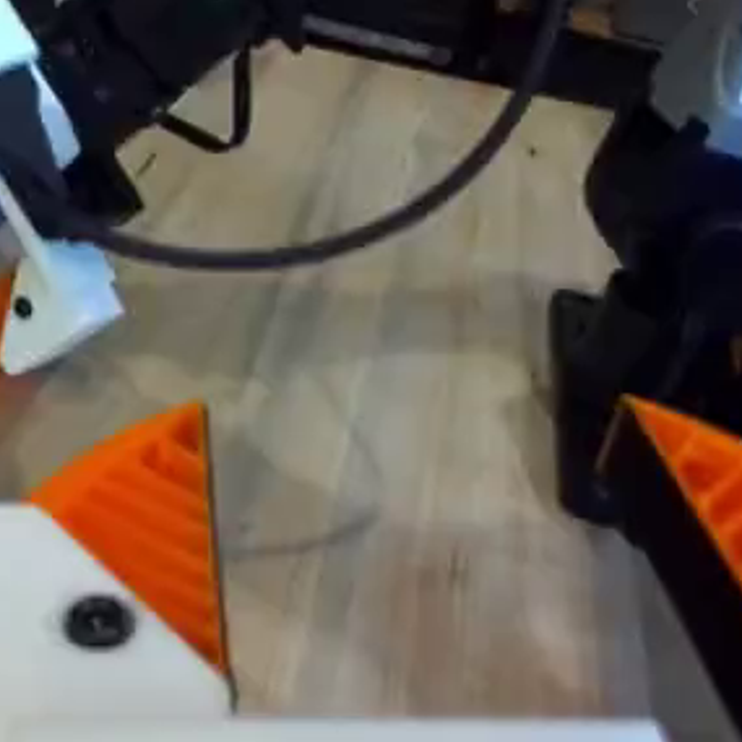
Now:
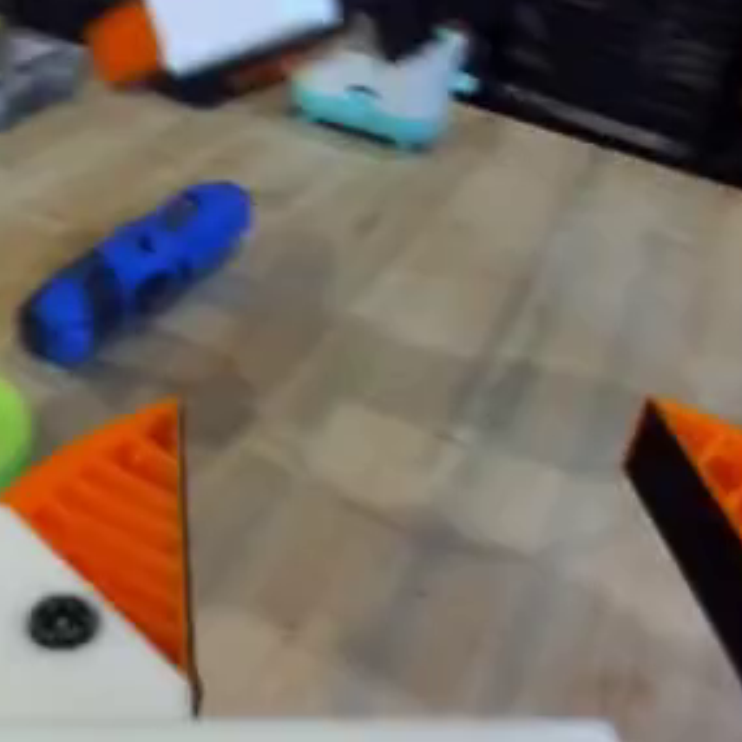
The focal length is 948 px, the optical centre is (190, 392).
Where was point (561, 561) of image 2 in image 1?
[372, 471]
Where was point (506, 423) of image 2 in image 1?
[303, 347]
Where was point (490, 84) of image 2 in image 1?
hidden
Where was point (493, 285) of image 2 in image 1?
[277, 208]
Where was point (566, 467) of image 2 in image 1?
[367, 379]
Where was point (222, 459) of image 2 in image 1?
[23, 429]
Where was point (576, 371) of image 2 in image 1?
[366, 282]
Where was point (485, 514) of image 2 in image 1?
[295, 438]
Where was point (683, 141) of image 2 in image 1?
[443, 47]
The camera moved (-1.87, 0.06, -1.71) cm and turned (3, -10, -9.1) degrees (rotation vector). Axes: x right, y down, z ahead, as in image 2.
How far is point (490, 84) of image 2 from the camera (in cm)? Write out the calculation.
Same point in image 1: hidden, so can't triangulate
Depth by eye ≈ 180.7 cm
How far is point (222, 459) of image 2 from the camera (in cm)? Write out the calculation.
Same point in image 1: (23, 429)
Lens distortion: small
Corrected for the turn = (23, 429) rotated by (-3, 10, 9.1) degrees = (182, 464)
Parallax in x = 182 - 222 = -40 px
Pixels from centre = 182 - 190 = -8 px
Depth = (focal length * move right - pixels from centre * move ahead) / parallax = (948 * (-1.87) - (-8) * (-1.71)) / (-40) = (-1772.76 - 13.68) / (-40) = -1786.44 / (-40) = 44.7 cm
